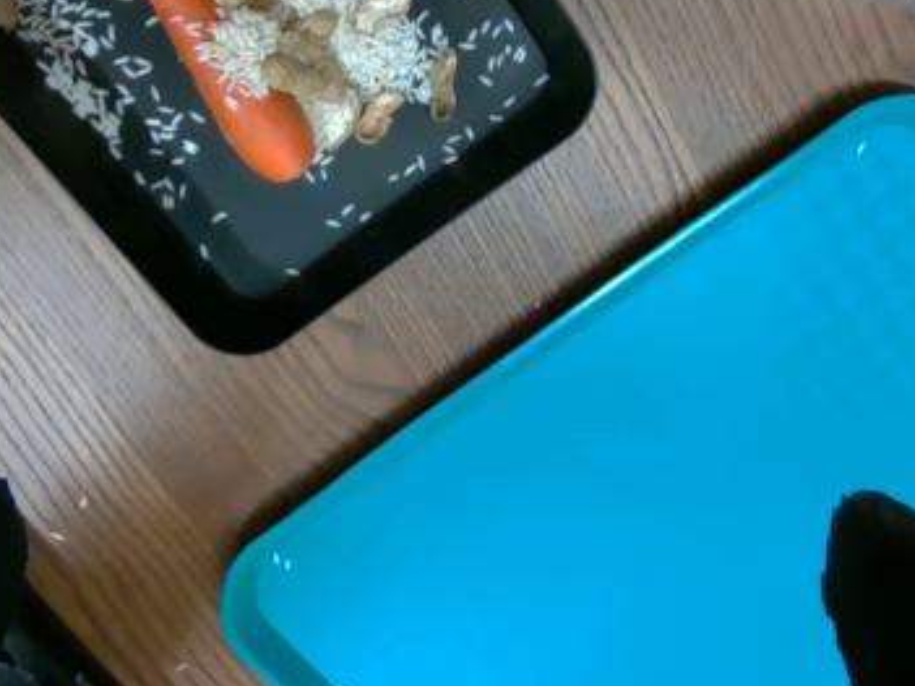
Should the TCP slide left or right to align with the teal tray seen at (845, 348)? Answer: Right.
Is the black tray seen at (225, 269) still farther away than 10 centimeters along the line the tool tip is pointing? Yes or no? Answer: Yes.
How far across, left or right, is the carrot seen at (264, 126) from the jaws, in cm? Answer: Left by 6.2 centimeters.
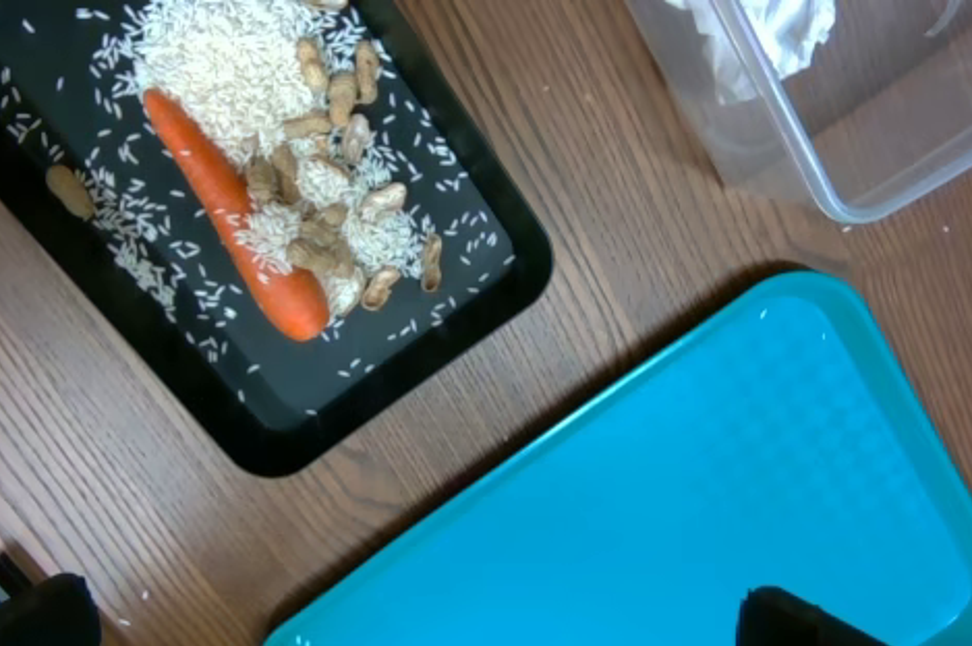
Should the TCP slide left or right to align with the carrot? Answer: Left.
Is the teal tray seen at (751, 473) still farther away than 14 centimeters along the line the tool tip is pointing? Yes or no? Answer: Yes.
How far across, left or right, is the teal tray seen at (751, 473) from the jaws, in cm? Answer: Right by 19.8 centimeters.
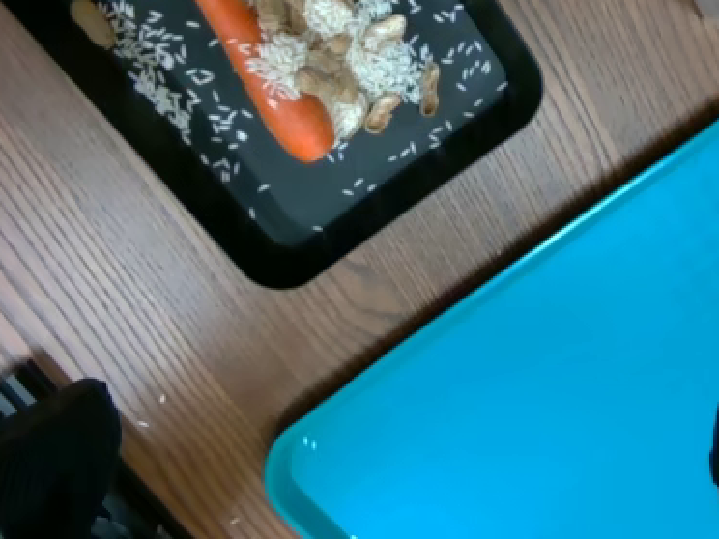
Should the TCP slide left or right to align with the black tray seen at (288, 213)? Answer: Left.
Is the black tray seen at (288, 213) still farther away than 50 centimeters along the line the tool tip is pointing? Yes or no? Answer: No.
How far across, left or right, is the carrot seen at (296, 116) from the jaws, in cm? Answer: Left by 6.2 centimeters.
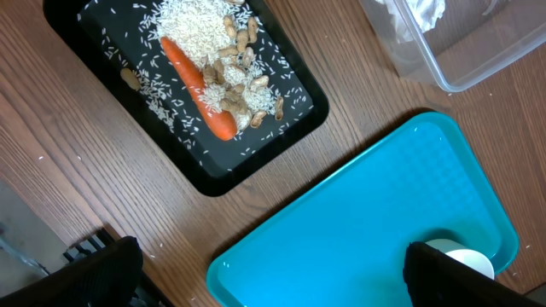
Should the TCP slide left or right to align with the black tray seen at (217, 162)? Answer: Left.
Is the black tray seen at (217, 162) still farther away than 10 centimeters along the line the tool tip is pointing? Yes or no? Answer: Yes.
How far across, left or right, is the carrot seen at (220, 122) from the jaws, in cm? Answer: Left by 6.2 centimeters.
